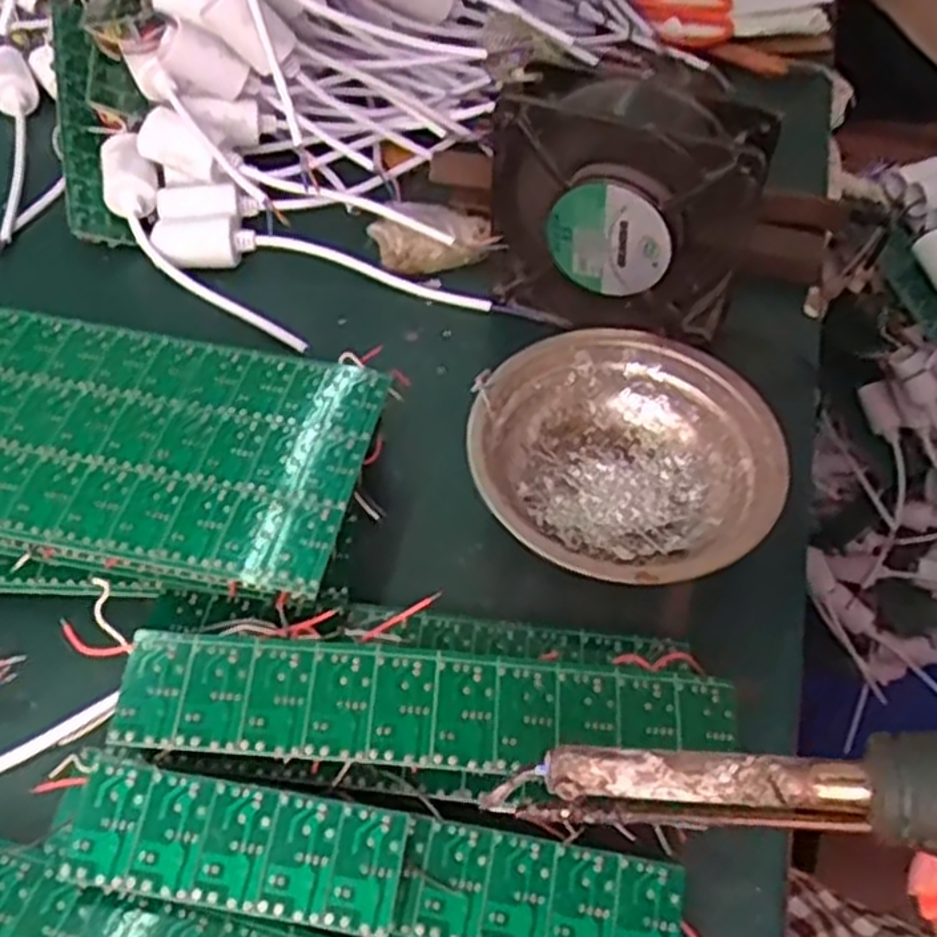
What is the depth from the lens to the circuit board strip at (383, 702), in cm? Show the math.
Opposite edges: (119, 686), (735, 733)
Actual size across the line of sight: about 20.3 cm
Size in the image = sqrt((735 - 119)^2 + (733 - 686)^2) = 618 px
Focal length: about 920 px
Distance = focal length * actual size / size in the image = 920 * 20.3 / 618 = 30.2 cm
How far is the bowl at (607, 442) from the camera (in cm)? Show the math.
Opposite edges: (465, 454), (789, 454)
Actual size across the line of sight: about 13.9 cm
Size in the image = 789 - 465 = 324 px
Distance = focal length * actual size / size in the image = 920 * 13.9 / 324 = 39.5 cm
